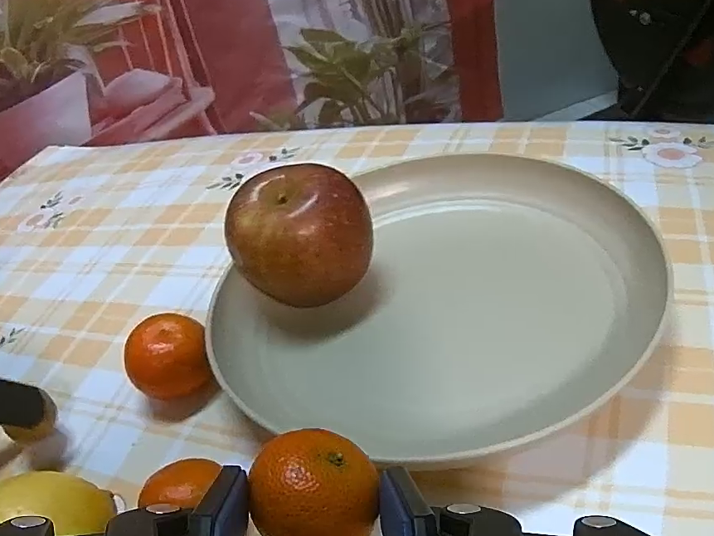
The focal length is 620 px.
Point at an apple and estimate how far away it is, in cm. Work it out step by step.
Pixel: (298, 231)
Endpoints: (225, 235), (372, 235)
Apparent span = 372 − 225 = 147 px
True span ≈ 6.4 cm
Distance from the camera = focal length × true span ÷ apparent span = 620 × 6.4 ÷ 147 = 27.0 cm
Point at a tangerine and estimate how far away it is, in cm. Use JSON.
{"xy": [312, 481], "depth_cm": 13.3}
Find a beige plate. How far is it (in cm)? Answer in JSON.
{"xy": [510, 298], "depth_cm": 25.9}
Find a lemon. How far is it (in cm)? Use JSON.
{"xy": [77, 508], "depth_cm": 19.2}
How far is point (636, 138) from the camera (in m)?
0.342
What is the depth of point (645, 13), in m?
1.026
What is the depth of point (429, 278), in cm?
28.2
